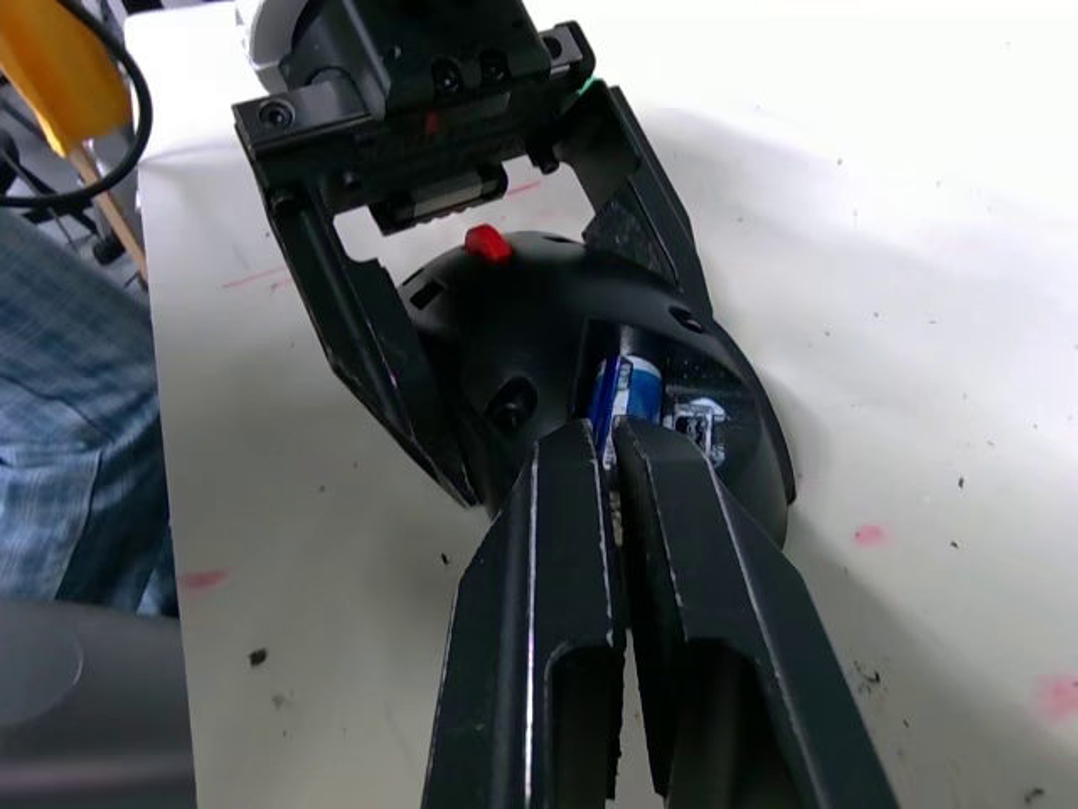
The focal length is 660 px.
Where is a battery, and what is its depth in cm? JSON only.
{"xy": [627, 388], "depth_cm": 11.6}
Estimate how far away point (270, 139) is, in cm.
11.4
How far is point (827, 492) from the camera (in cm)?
12.2
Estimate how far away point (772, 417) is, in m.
0.127
